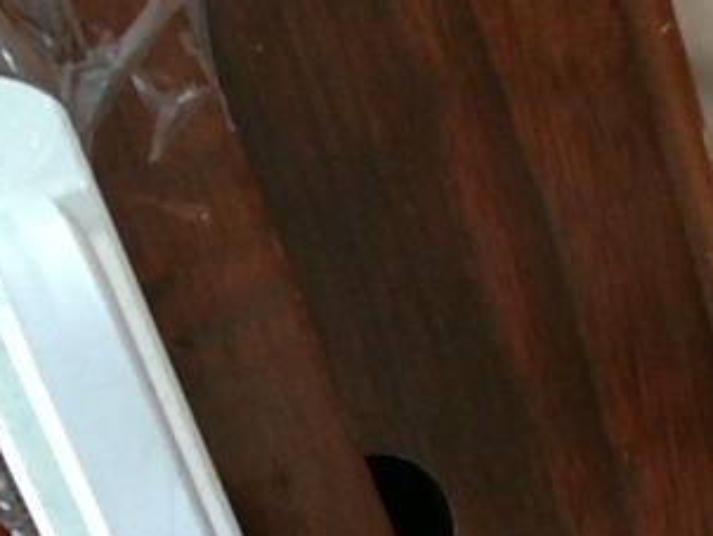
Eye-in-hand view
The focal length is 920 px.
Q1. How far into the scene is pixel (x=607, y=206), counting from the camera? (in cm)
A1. The camera sees pixel (x=607, y=206) at a depth of 21.6 centimetres.

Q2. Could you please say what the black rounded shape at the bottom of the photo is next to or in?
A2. The black rounded shape is in the dark brown wood-grained surface.

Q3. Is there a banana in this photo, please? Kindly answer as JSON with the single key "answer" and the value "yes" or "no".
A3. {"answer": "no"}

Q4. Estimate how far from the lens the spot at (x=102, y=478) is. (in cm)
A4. The distance between the camera and the spot at (x=102, y=478) comes out to 11.5 centimetres.

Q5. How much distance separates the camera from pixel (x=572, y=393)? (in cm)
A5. Pixel (x=572, y=393) is at a depth of 21.6 centimetres.

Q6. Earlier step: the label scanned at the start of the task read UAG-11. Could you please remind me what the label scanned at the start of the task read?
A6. UAG-11

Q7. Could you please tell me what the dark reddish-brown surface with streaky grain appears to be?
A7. It appears to be a wooden surface, such as a board or tabletop.

